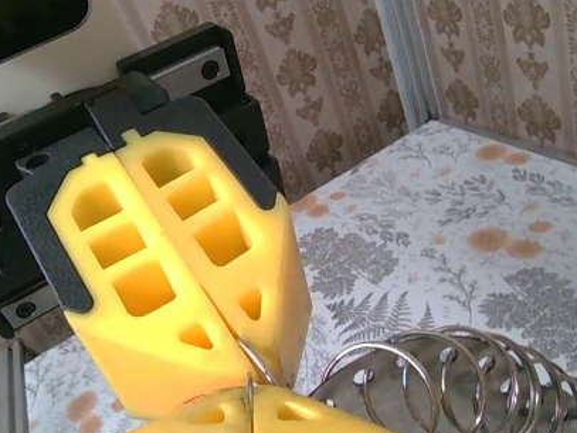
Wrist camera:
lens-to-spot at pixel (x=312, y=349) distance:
0.585m.
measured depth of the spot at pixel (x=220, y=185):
0.122m.
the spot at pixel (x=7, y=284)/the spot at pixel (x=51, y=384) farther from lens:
The spot at pixel (x=51, y=384).
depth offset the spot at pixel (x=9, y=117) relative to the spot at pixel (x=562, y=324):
-0.368m.
